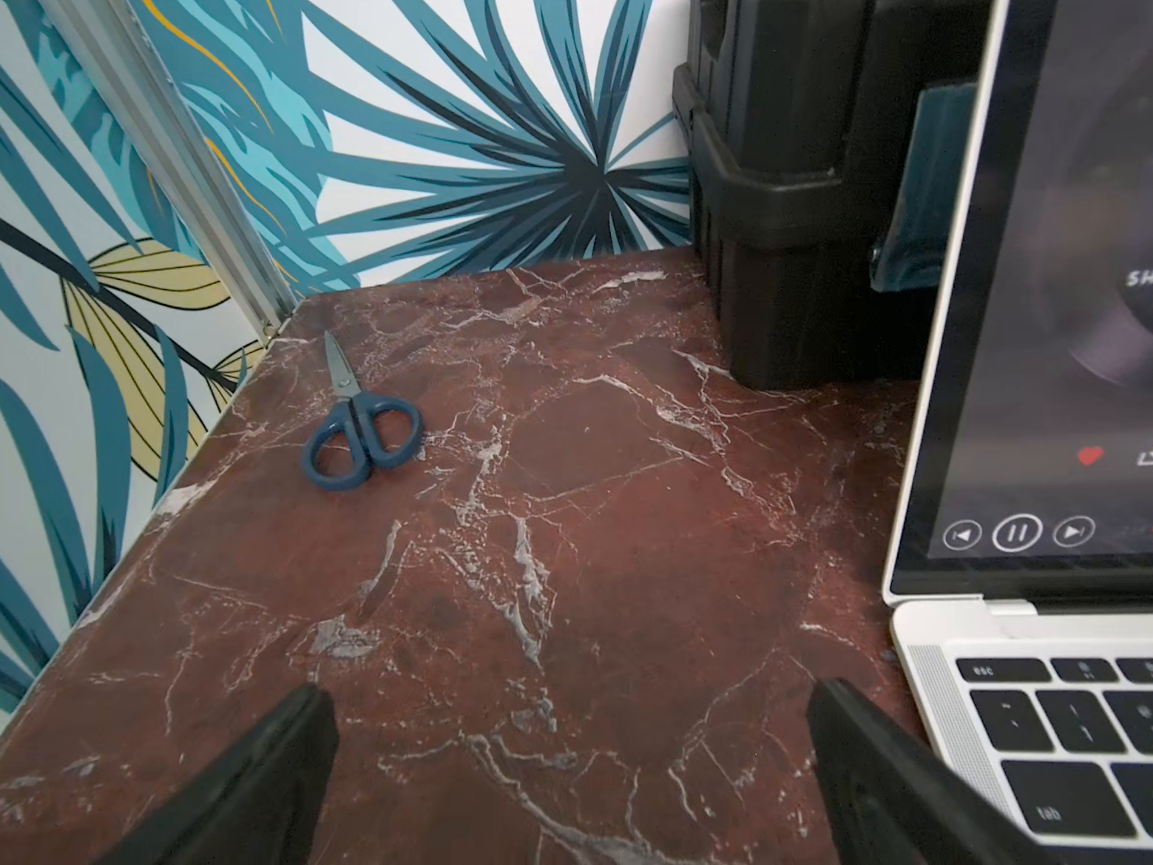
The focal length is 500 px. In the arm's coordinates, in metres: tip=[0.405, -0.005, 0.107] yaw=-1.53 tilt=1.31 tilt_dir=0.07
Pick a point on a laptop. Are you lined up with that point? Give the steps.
Laptop: pixel (1081, 589)
Where the gripper would land if it went straight down: (603, 824)
Offset right in the picture ≈ 0.172 m
Offset up in the picture ≈ 0.056 m
Picture right, in the arm's axes = (cos(yaw), sin(yaw)) = (cos(-1.53), sin(-1.53)) = (0.041, -0.999)
Picture up, in the arm's axes = (-sin(yaw), cos(yaw)) = (0.999, 0.041)
Move = offset right × picture right + offset up × picture up = 0.172 × (0.041, -0.999) + 0.056 × (0.999, 0.041) = (0.063, -0.170) m
Goal = tip + move = (0.405, -0.005) + (0.063, -0.170) = (0.468, -0.175) m
Length of the move = √(0.063² + (-0.170)²) = 0.181 m
Lined up (within 0.02 m)? 0.181 ≥ 0.02, so no
